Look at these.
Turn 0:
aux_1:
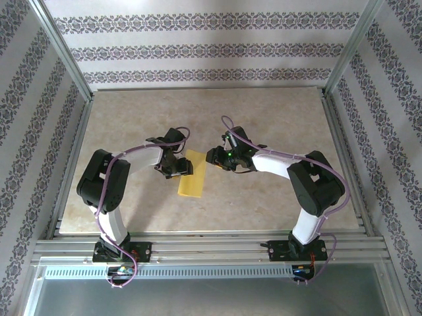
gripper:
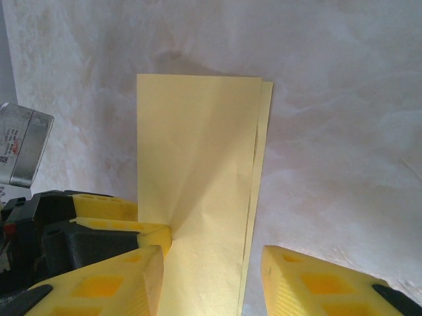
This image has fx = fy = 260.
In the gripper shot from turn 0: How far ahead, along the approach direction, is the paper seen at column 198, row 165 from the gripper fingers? 79 mm
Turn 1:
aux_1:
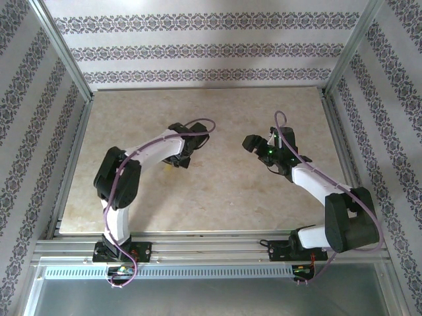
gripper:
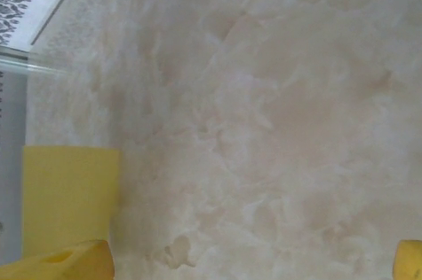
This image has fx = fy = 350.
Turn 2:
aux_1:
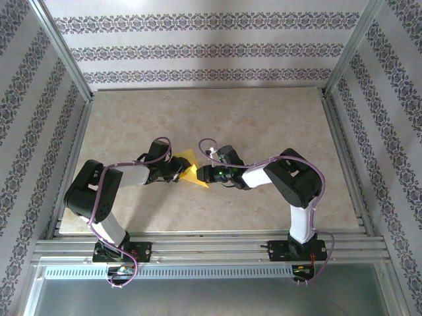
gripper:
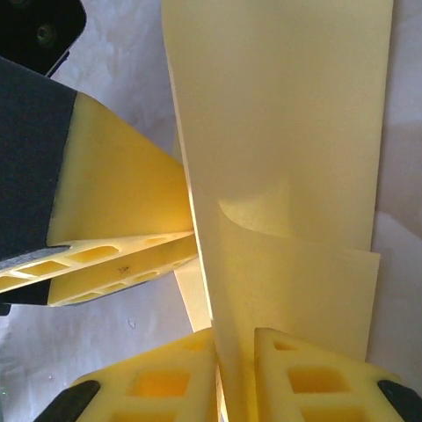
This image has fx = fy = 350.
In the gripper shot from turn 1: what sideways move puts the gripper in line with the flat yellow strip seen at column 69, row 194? left: 183 mm
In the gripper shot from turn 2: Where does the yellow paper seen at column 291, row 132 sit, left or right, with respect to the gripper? right
